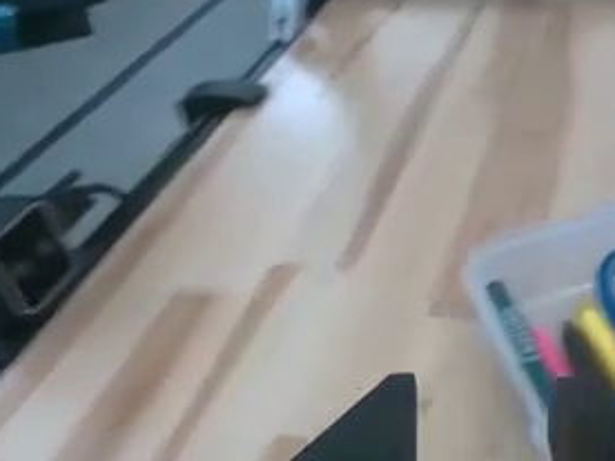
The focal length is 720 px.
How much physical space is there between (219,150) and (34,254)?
0.508 feet

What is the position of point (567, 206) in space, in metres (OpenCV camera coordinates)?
(0.138, -0.013, 0.370)

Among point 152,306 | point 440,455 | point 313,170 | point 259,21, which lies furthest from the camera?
point 259,21

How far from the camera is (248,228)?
409 millimetres

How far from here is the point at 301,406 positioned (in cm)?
30.0

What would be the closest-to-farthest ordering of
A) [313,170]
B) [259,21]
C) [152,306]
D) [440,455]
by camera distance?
[440,455] → [152,306] → [313,170] → [259,21]

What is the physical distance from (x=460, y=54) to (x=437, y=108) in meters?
0.082

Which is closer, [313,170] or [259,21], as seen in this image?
[313,170]

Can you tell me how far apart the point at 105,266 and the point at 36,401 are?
93 millimetres

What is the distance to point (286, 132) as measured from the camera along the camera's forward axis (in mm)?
491

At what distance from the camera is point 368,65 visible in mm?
548

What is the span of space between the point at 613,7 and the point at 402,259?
1.097 ft

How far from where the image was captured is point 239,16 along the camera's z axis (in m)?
0.698

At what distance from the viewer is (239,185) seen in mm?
448

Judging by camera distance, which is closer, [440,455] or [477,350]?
[440,455]

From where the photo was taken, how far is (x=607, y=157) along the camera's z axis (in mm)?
398

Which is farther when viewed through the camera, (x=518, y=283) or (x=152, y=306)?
(x=152, y=306)

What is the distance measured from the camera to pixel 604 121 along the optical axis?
429 millimetres

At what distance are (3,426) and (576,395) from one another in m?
0.293

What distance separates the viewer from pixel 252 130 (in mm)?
500

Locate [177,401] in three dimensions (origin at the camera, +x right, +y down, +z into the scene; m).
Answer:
(-0.054, 0.074, 0.317)

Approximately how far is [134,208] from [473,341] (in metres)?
0.231

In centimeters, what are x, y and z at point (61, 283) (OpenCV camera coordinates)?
(-12.1, 2.8, 38.2)
